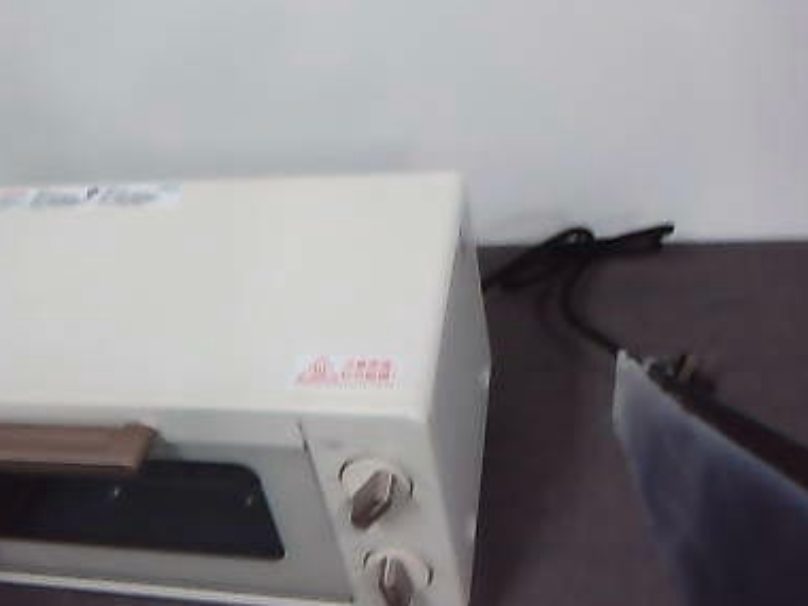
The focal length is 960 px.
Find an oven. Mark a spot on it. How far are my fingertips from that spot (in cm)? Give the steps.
Where the fingertips would meet: at (301, 383), depth ≈ 13.4 cm
Oven: at (203, 290), depth ≈ 55.8 cm
Ahead = object depth − fingertip depth = 55.8 − 13.4 = 42.4 cm
Right of the fingertips ≈ -5.8 cm
Down from the fingertips ≈ 2.7 cm
Distance = √(ahead² + right² + down²) = √(42.4² + (-5.8)² + 2.7²) = 42.9 cm
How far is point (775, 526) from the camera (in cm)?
9.9
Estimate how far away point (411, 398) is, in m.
0.457
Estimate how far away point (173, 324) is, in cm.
53.7
